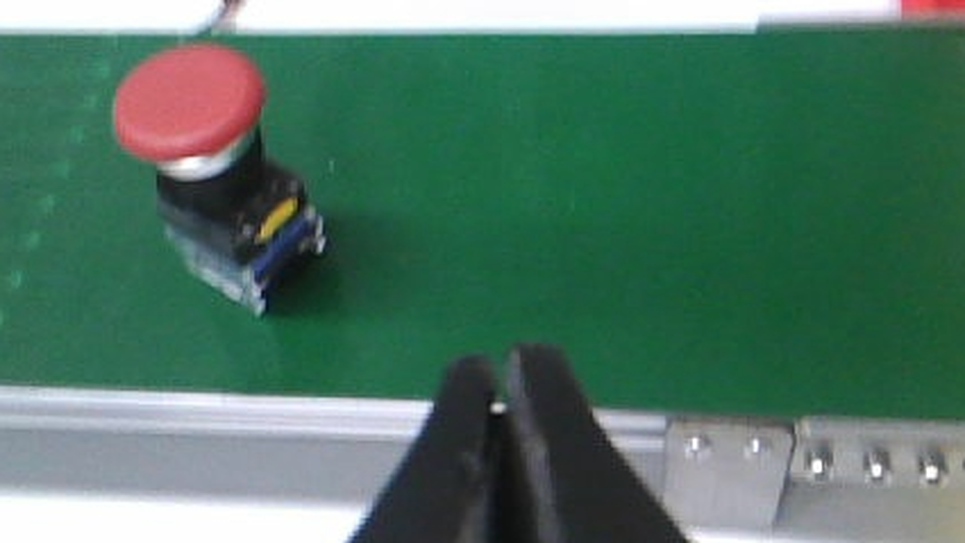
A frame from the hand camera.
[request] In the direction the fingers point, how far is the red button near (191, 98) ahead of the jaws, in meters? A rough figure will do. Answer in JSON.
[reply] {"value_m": 0.18}
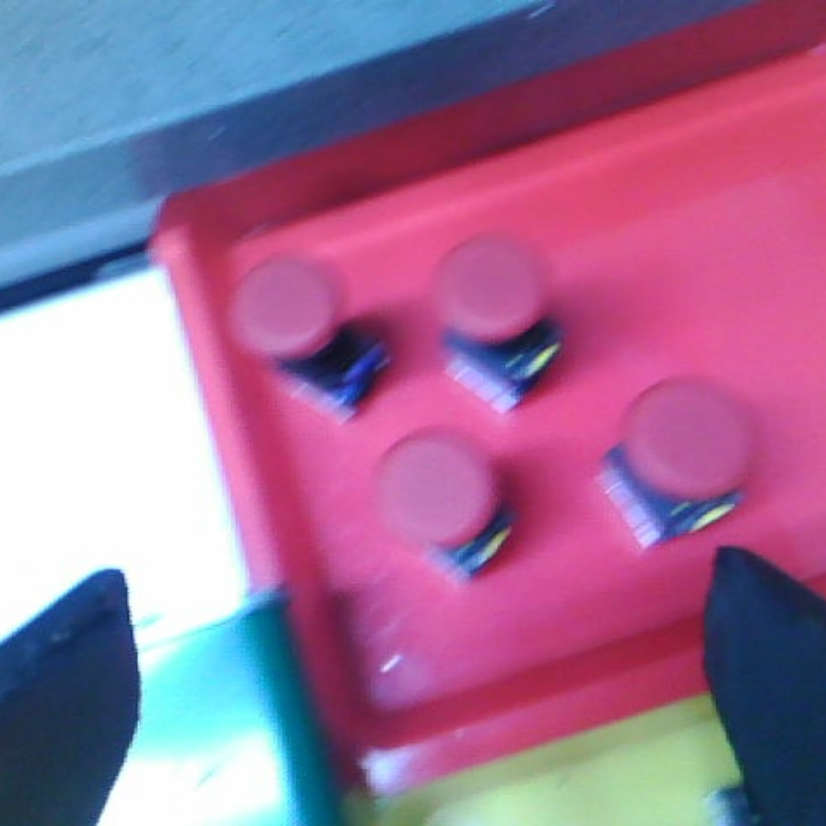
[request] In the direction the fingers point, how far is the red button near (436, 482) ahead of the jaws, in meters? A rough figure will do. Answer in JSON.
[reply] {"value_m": 0.13}
